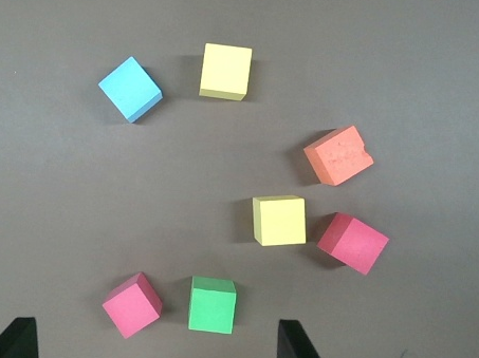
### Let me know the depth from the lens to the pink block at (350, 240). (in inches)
22.5in.

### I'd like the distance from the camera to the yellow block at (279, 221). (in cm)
56.2cm.

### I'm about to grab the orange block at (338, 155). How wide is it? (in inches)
2.9in.

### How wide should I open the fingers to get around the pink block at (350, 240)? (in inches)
3.1in.

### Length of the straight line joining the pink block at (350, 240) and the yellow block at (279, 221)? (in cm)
10.6cm.

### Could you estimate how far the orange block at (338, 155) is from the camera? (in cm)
56.2cm.

